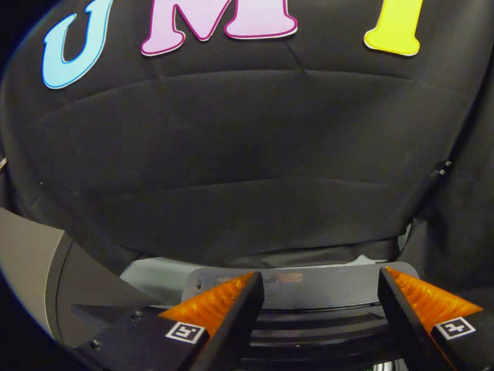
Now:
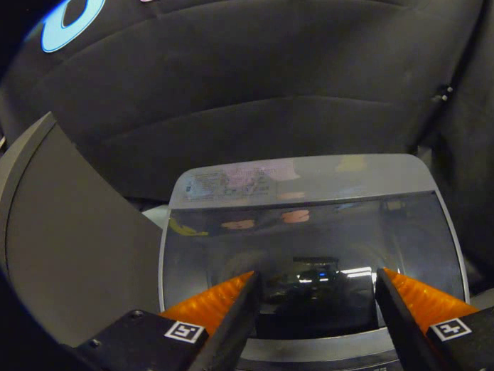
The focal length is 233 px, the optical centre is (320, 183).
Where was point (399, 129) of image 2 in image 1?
[396, 206]
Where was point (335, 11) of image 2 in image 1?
[340, 91]
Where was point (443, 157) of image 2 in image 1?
[438, 229]
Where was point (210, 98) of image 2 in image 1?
[213, 173]
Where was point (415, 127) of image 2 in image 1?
[412, 201]
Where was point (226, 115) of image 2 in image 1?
[228, 190]
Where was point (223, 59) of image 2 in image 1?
[227, 137]
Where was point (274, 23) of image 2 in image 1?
[278, 102]
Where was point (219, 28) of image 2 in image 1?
[223, 103]
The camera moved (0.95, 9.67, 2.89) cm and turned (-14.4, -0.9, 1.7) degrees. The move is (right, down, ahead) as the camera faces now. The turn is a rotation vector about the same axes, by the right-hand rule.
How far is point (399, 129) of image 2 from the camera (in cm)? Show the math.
Same point in image 1: (396, 206)
Lens distortion: too large to triangulate
Estimated depth ≈ 83.5 cm
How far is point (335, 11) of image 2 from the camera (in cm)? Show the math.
Same point in image 1: (340, 91)
Lens distortion: too large to triangulate
Estimated depth ≈ 40.8 cm
